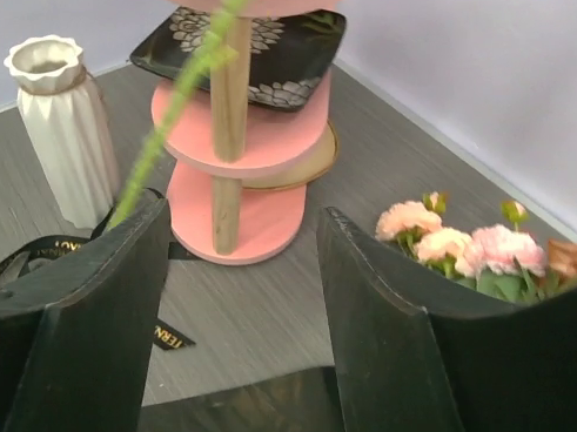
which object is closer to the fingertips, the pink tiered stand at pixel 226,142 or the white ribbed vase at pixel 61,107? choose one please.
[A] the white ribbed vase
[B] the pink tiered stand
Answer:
[B]
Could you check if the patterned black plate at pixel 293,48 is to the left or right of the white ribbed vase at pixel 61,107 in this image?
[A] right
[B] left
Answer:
[A]
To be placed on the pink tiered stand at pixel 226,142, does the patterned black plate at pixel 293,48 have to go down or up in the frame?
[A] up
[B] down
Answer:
[B]
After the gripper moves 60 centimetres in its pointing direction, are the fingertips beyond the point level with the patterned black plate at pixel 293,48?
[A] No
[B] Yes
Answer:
[B]
